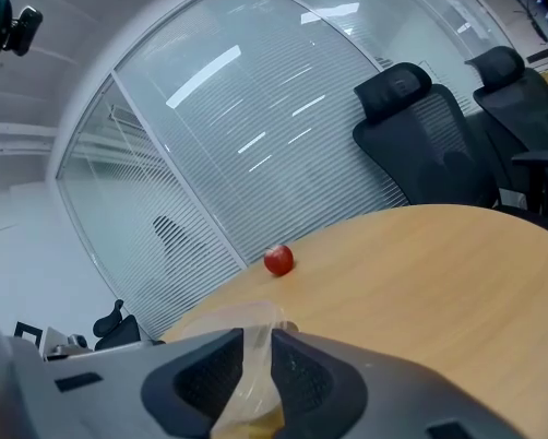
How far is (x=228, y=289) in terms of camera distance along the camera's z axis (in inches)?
23.86

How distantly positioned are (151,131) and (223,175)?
19.72 inches

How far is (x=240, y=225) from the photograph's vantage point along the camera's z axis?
31.03 inches

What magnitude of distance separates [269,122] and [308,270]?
666 mm

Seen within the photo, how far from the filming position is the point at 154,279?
0.85 meters

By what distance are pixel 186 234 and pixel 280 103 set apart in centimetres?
79.5

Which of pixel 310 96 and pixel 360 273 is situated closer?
pixel 360 273

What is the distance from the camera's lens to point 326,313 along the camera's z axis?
21.6 centimetres

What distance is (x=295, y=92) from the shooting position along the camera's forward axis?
0.69 m

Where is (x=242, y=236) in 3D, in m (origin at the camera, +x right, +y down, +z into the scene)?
(-0.152, 0.082, 0.795)

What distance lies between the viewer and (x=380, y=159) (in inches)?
24.33

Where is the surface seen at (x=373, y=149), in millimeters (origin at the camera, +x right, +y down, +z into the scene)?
(412, -297, 627)

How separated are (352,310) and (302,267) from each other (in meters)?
0.23

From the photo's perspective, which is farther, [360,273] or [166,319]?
[166,319]

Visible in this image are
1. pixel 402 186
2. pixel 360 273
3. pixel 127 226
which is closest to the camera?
pixel 360 273

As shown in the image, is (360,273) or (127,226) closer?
(360,273)

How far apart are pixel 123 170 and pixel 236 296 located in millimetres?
1018

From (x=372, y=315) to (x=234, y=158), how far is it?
0.77 m

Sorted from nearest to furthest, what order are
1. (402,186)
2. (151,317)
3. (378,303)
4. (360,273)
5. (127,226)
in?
1. (378,303)
2. (360,273)
3. (402,186)
4. (127,226)
5. (151,317)

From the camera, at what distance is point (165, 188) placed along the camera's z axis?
773 mm

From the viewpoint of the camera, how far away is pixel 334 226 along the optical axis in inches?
22.80

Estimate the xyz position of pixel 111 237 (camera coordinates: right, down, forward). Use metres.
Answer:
(-1.131, 0.087, 0.841)

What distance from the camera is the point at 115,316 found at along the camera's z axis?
65.4cm
